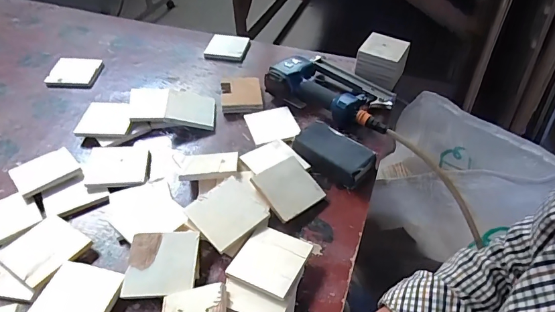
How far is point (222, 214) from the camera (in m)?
0.564
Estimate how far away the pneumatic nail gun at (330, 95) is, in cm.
78.7
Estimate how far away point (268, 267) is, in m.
0.532
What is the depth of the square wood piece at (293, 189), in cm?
61.6
